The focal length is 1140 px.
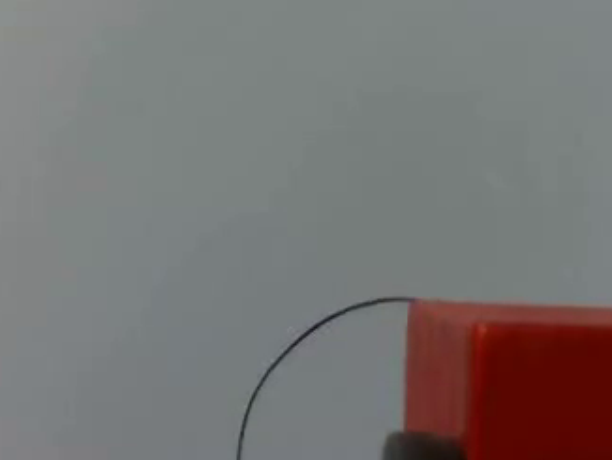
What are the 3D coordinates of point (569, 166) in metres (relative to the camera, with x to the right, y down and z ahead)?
(0.077, -0.019, 0.341)

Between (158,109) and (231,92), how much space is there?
2.3 cm

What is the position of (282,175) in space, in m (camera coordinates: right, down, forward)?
(-0.007, -0.016, 0.339)

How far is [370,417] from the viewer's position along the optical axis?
1.092 feet

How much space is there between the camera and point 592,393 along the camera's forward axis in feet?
0.357

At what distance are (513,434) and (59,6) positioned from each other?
0.875ft

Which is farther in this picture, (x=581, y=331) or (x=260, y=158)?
(x=260, y=158)

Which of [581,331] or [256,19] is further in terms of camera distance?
[256,19]

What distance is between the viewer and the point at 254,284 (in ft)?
1.102

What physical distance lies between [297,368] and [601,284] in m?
0.092

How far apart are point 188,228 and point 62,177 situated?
0.041 metres

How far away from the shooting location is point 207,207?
13.30 inches

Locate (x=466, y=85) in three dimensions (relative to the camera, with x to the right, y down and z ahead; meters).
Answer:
(0.048, -0.043, 0.342)

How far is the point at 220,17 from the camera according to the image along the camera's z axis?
1.125 ft

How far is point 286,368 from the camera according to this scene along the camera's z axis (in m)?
0.334

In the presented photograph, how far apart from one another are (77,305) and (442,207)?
4.38 inches

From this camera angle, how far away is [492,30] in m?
0.344

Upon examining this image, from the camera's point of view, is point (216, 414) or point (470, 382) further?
point (216, 414)

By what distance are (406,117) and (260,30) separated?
0.051m

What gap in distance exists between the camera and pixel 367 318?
13.20 inches

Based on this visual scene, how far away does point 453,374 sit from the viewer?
0.121 m
